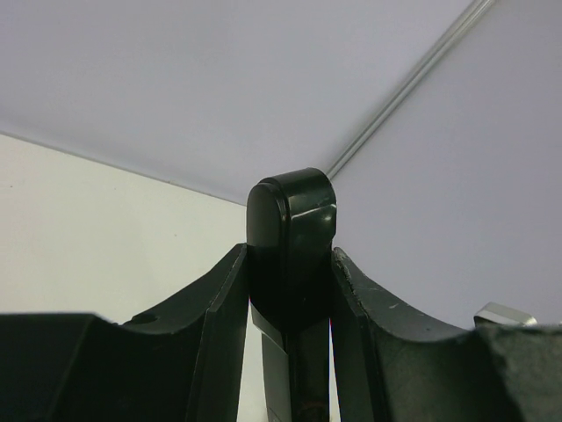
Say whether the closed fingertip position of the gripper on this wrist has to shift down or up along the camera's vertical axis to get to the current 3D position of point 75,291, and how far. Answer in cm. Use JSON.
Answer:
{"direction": "down", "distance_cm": 7.8}

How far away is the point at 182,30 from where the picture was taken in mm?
584

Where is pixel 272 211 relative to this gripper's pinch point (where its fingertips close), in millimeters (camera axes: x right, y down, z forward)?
(-5, -19, -31)

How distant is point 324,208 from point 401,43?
0.870 meters

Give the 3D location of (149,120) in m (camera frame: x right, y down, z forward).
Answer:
(-0.266, -0.179, 0.668)

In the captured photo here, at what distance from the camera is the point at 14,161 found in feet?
1.663

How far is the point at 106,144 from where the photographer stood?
0.662 meters

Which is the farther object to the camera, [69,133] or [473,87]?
[473,87]

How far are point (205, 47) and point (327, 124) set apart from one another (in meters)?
0.394

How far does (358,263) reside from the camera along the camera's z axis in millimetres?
937

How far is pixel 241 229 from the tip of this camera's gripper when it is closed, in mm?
688

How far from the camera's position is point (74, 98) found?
0.578 meters

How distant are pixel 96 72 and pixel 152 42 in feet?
0.347

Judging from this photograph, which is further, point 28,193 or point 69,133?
point 69,133

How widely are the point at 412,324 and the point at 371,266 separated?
877 millimetres

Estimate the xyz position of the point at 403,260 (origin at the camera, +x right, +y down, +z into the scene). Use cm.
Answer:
(29.7, 12.3, 86.2)

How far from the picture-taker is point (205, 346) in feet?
0.231

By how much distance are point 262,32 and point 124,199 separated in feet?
1.332

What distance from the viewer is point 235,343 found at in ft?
0.347

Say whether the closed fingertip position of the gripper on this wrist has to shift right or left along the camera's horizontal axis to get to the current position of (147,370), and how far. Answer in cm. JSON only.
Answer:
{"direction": "left", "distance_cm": 2.1}

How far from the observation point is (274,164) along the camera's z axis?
922 mm

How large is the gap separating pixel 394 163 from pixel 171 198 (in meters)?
0.584

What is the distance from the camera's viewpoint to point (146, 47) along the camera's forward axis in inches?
22.68

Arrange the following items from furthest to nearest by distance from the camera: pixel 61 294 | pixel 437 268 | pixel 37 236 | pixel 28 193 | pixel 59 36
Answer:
pixel 437 268
pixel 59 36
pixel 28 193
pixel 37 236
pixel 61 294

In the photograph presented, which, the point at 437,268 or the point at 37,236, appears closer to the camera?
the point at 37,236

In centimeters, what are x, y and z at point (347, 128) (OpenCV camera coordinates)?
(17.3, -23.1, 95.9)

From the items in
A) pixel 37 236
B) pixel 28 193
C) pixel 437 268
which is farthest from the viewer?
pixel 437 268
